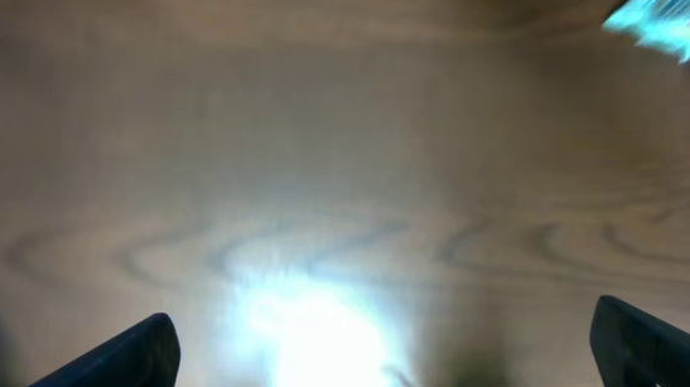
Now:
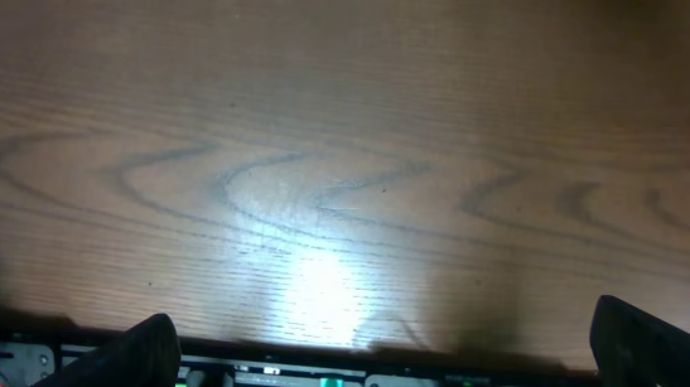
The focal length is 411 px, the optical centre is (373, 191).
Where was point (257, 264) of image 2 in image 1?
[257, 329]
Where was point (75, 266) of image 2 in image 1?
[87, 348]
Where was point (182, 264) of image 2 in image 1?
[187, 336]
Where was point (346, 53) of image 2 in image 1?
[321, 134]
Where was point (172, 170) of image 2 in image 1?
[175, 250]
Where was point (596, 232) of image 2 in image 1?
[563, 269]
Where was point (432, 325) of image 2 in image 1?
[425, 375]
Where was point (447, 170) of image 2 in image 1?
[420, 226]
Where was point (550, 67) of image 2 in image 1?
[497, 128]
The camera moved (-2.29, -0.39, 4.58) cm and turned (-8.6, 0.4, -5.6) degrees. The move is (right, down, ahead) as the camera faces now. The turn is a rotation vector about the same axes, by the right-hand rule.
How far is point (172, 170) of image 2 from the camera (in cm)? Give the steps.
Same point in image 1: (175, 250)
Lens distortion: small
Without the rotation = (175, 250) rotated by (8.6, -0.4, 5.6) degrees = (171, 168)
Shift in y = 168 - 170 = -2 px, too small to triangulate
Depth by eye ≈ 37.7 cm
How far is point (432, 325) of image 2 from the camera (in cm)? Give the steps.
Same point in image 1: (425, 375)
Lens distortion: small
Without the rotation = (425, 375) rotated by (8.6, -0.4, 5.6) degrees = (405, 309)
Shift in x = 405 - 432 = -27 px
Pixels from centre = 405 - 373 = 32 px
Depth = (focal length × move right - pixels from centre × move ahead) / shift = (411 × (-2.29) - 32 × 4.58) / (-27) = (-941.19 - 146.56) / (-27) = -1087.75 / (-27) = 40.3 cm
